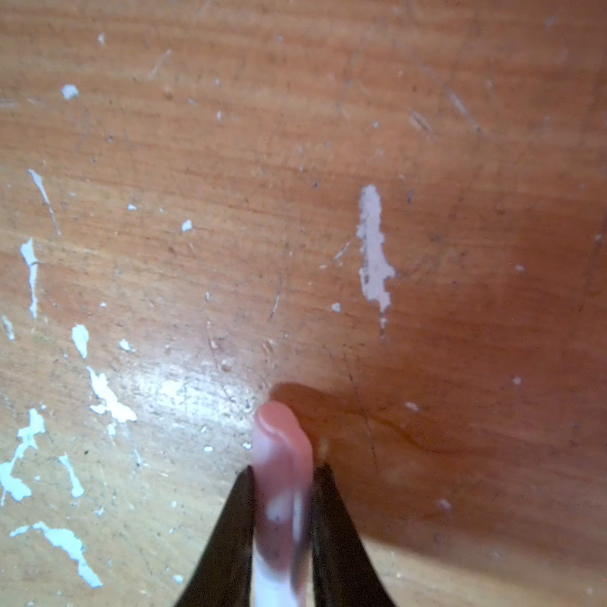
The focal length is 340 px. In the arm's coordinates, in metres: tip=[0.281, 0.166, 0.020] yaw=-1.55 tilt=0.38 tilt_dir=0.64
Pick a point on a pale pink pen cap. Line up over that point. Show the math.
Pale pink pen cap: pixel (282, 446)
Going straight down, the gripper lands at: (279, 487)
Error right in the image ~ 0.001 m
Error up in the image ~ 0.012 m
Image right, in the arm's axes = (cos(yaw), sin(yaw)) = (cos(-1.55), sin(-1.55)) = (0.021, -1.000)
Image up, in the arm's axes = (-sin(yaw), cos(yaw)) = (1.000, 0.021)
Move = error right * image right + error up * image up = 0.001 * (0.021, -1.000) + 0.012 * (1.000, 0.021) = (0.012, -0.001) m
New position = tip + move = (0.281, 0.166) + (0.012, -0.001) = (0.293, 0.165) m
Distance to move = sqrt(0.012**2 + (-0.001)**2) = 0.012 m
Lined up already (within 0.02 m)? 0.012 < 0.02, so yes
